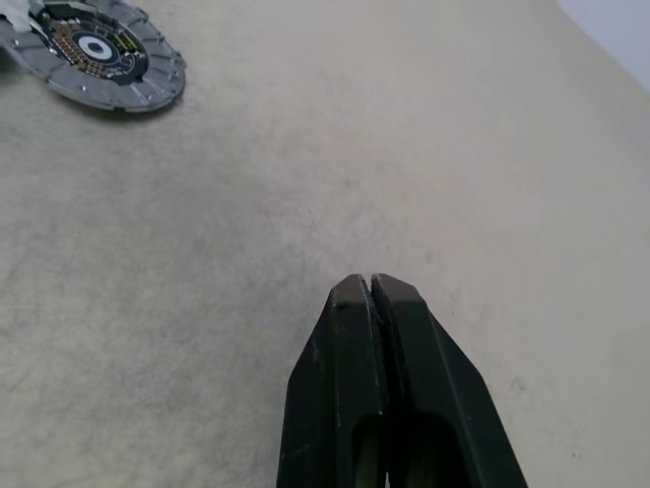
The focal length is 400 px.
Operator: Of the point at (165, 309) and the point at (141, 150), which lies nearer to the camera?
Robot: The point at (165, 309) sits closer.
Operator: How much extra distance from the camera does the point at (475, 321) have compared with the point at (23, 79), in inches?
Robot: It's 2 inches farther away.
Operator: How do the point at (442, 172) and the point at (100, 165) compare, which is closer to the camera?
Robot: It looks like the point at (100, 165) is nearer.
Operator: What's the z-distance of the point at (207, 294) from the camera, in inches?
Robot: Its depth is about 6 inches.
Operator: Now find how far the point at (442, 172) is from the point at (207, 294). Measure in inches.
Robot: About 7 inches apart.
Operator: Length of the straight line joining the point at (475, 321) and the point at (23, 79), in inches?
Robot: It comes to 9 inches.
